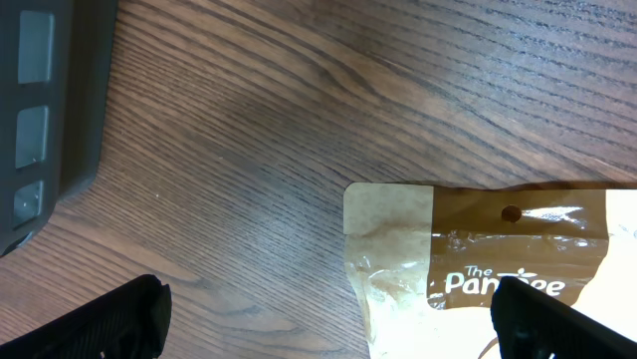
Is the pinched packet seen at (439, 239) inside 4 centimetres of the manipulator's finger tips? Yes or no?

no

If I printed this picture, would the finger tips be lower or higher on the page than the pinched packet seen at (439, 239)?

lower

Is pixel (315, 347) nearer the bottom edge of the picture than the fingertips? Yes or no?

yes

